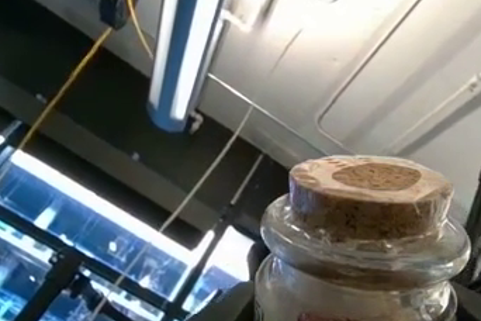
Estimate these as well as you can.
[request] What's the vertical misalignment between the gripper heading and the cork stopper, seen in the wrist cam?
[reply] Move 33 mm up.
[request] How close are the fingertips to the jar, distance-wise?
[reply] The fingertips are 33 mm from the jar.
